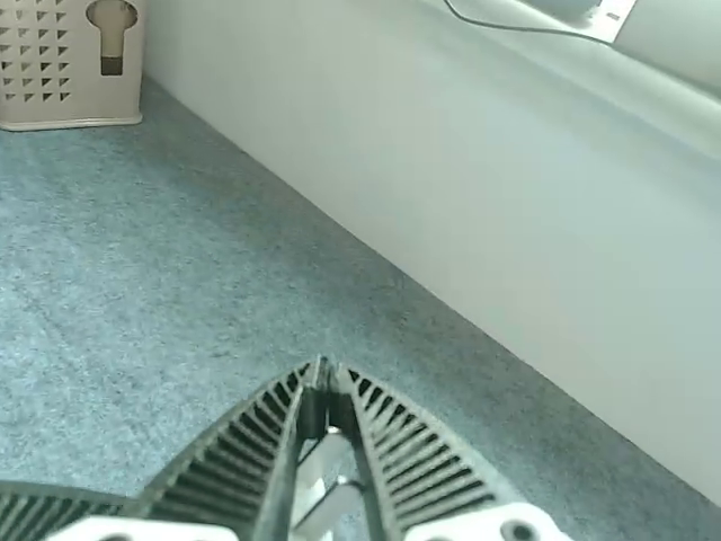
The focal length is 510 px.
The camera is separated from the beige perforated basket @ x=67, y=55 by 66.2 cm.
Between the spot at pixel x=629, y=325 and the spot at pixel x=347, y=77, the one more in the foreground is the spot at pixel x=629, y=325.
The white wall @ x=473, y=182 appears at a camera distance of 59.1 cm.
